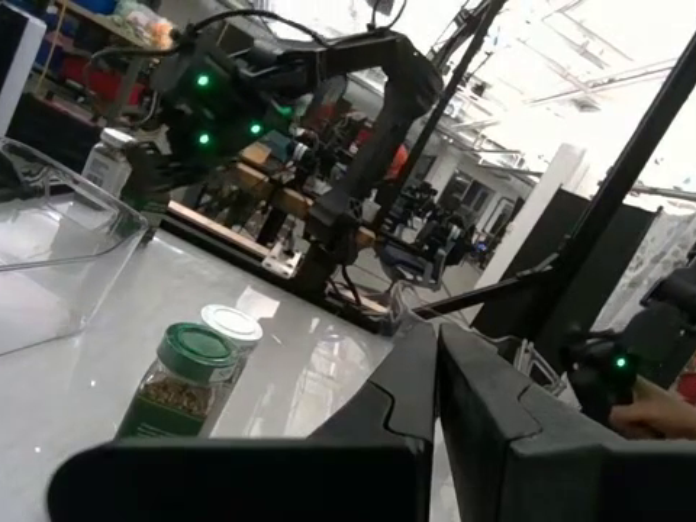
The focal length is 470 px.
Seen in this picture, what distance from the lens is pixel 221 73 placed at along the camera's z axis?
0.511m

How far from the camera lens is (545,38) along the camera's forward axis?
4.056 m

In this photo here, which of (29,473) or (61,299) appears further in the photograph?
(61,299)

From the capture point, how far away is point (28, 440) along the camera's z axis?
1.023 ft

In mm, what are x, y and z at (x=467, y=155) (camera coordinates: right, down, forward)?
(1152, -1008, 4418)

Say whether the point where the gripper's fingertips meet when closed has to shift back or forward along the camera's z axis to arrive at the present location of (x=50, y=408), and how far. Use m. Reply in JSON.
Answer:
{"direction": "forward", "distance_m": 0.235}

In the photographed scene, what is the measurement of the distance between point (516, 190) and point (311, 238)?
387.9 centimetres

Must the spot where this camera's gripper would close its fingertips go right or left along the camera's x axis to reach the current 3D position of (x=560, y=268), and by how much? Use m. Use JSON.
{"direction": "right", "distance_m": 0.333}

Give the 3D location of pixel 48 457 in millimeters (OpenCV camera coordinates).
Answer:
(-183, 121, 306)

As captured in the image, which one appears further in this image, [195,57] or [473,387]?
[195,57]

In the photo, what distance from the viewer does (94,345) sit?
0.425 m

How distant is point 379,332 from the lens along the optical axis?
79.3 cm

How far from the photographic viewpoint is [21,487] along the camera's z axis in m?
0.281

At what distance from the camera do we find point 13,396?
338mm

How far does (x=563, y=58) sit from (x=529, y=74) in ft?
1.084

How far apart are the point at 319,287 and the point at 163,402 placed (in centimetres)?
51.2

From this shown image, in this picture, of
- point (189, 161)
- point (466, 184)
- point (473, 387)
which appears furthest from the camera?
point (466, 184)

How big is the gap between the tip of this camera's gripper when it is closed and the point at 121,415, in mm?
334

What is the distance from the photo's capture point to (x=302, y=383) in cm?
53.2

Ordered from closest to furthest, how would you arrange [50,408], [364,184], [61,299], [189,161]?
[50,408] < [61,299] < [189,161] < [364,184]

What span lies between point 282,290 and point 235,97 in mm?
336

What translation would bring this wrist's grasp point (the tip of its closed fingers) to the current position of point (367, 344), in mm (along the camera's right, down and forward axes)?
(11, 111, 632)

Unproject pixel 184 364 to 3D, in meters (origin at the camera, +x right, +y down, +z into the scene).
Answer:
(-0.090, 0.058, 0.270)

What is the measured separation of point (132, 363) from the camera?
428 millimetres

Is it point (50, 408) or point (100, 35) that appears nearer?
point (50, 408)

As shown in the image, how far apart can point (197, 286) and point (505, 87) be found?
4.480m
